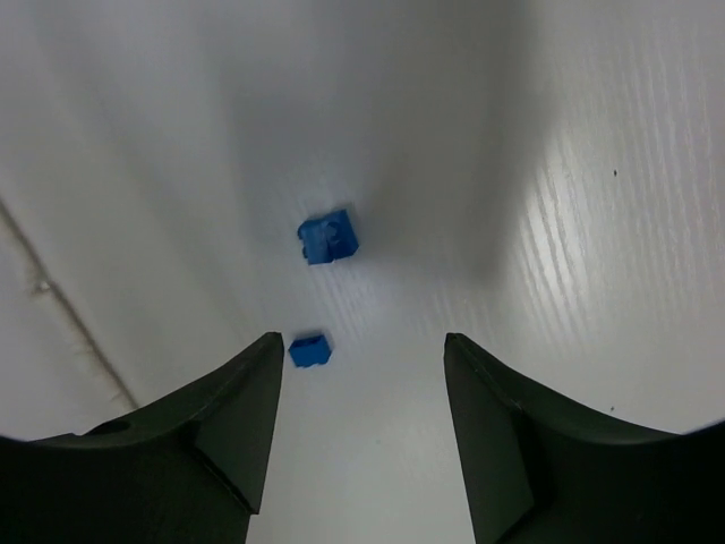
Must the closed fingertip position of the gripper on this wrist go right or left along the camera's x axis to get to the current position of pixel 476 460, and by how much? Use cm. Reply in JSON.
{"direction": "right", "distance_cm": 2.9}

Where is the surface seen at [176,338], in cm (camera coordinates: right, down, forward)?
(-9.2, 2.9, 21.1)

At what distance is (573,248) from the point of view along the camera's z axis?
15.7 cm

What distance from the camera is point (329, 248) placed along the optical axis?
0.552ft

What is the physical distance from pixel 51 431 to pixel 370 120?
25.0 cm

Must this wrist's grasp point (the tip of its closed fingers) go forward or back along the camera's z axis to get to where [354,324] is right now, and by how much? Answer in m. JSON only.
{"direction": "forward", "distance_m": 0.039}

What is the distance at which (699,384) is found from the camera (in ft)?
0.557

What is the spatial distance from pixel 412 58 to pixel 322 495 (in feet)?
0.707

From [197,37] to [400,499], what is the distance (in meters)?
0.224

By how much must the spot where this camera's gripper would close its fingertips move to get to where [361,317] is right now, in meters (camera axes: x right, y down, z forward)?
(-0.001, -0.005, 0.037)

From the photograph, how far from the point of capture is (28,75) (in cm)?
16.7

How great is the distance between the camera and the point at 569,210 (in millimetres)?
151

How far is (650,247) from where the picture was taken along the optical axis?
5.96 inches

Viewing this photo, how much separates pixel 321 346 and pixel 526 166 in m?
0.107

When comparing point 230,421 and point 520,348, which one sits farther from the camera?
point 520,348

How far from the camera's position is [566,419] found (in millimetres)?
75

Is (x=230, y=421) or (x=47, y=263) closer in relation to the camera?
(x=230, y=421)

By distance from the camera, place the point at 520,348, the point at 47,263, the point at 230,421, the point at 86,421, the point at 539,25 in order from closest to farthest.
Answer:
the point at 230,421, the point at 539,25, the point at 520,348, the point at 47,263, the point at 86,421

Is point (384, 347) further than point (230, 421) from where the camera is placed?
Yes

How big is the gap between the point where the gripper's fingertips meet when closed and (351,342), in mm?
44

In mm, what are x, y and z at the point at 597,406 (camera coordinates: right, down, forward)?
(94, 53, 182)

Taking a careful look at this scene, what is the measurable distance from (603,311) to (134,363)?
21.6 cm

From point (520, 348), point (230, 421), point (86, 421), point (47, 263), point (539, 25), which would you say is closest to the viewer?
point (230, 421)

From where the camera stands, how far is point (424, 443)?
0.687 ft

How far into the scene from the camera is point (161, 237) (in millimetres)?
187

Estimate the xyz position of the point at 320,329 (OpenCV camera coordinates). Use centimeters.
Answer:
(-2.2, 2.2, 19.2)

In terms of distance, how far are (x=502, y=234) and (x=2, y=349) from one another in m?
0.253
